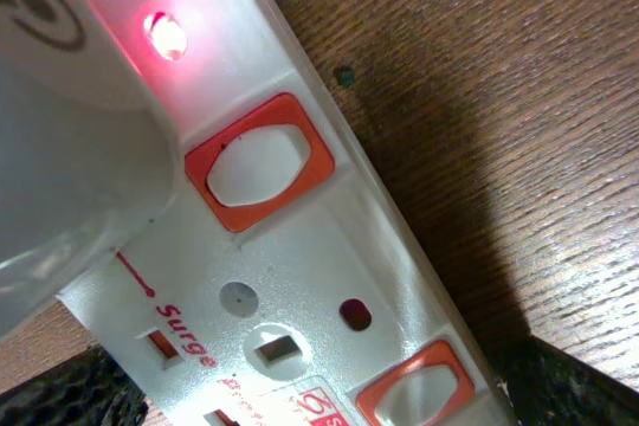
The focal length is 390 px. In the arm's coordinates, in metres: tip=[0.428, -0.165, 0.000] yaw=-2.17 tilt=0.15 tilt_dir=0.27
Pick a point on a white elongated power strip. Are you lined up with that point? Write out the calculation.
White elongated power strip: pixel (269, 309)
Going straight down, the gripper lands at: (331, 352)
Gap right in the picture ≈ -0.010 m
Gap up in the picture ≈ 0.025 m
Picture right, in the arm's axes = (cos(yaw), sin(yaw)) = (cos(-2.17), sin(-2.17)) = (-0.564, -0.826)
Picture up, in the arm's axes = (-sin(yaw), cos(yaw)) = (0.826, -0.564)
Move = gap right × picture right + gap up × picture up = -0.010 × (-0.564, -0.826) + 0.025 × (0.826, -0.564) = (0.026, -0.006) m
New position = tip + move = (0.428, -0.165) + (0.026, -0.006) = (0.454, -0.171) m
Length of the move = √(0.026² + (-0.006)²) = 0.027 m
Lined up (within 0.02 m)? 0.027 ≥ 0.02, so no
